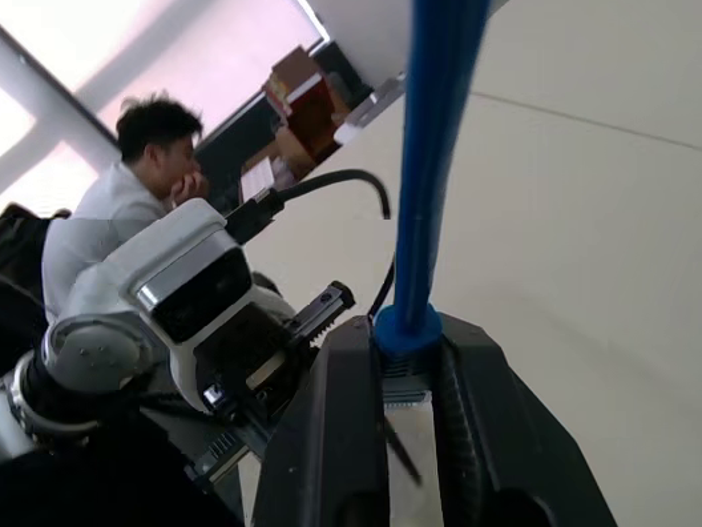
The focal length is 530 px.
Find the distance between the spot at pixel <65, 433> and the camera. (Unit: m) ~0.316 m
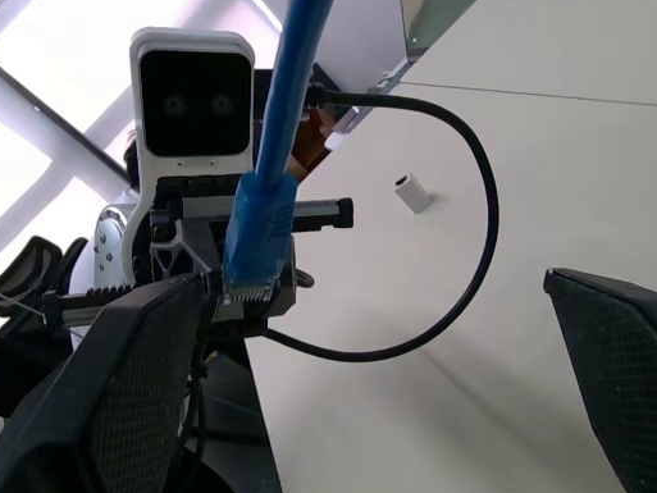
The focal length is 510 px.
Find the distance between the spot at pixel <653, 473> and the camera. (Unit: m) ~0.070 m
